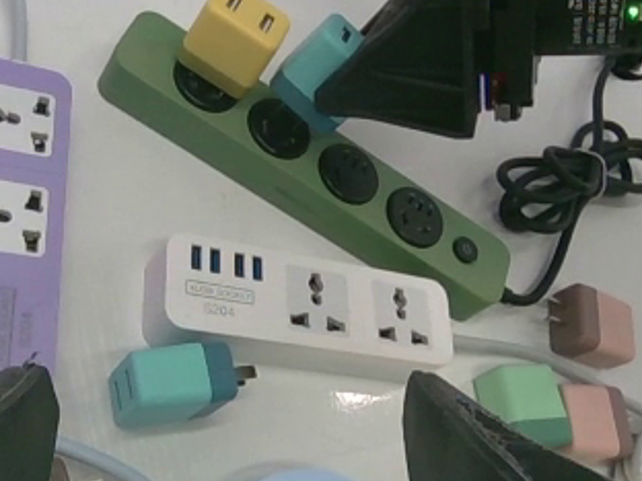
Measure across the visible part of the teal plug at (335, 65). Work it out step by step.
Real size ≈ 4.7 cm
Edge pixels: (294, 110), (361, 39)
Apparent size = sqrt((361 - 294)^2 + (110 - 39)^2) = 98 px
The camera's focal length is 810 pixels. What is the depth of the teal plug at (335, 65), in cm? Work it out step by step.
Distance = focal length * real size / apparent size = 810 * 4.7 / 98 = 38.8 cm
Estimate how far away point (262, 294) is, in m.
0.380
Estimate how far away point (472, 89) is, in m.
0.341
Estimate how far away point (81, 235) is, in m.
0.385
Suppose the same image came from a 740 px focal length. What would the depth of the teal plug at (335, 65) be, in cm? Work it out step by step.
Distance = focal length * real size / apparent size = 740 * 4.7 / 98 = 35.5 cm
